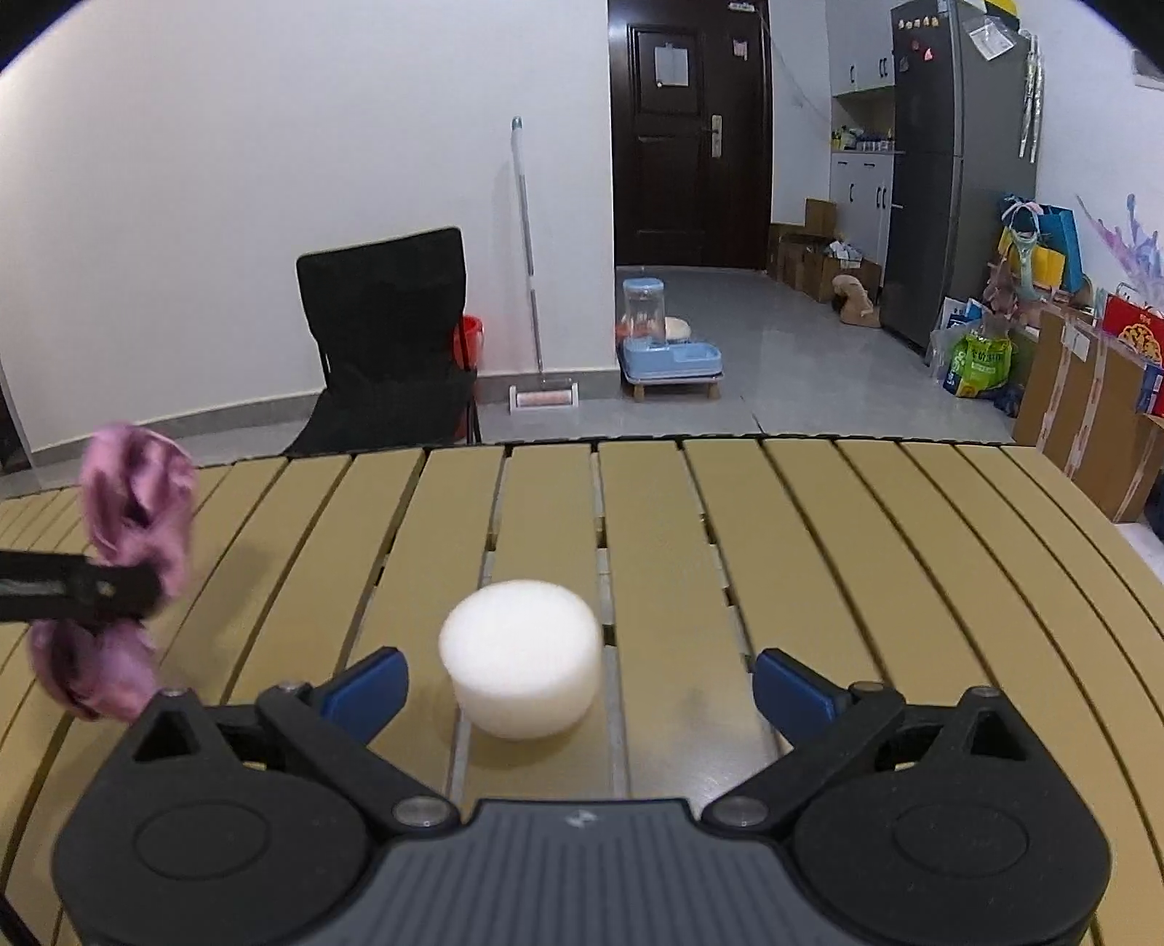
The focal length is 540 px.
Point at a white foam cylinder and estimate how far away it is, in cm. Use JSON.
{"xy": [521, 659], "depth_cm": 18.4}
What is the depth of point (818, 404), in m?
1.598
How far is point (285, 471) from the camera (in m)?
0.364
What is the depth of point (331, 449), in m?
0.922
